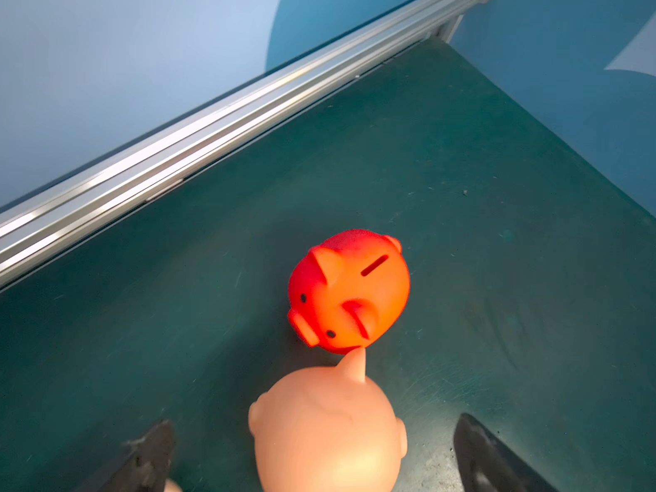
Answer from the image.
The lateral offset of the red piggy bank from the gripper fingertips is 31 mm to the right.
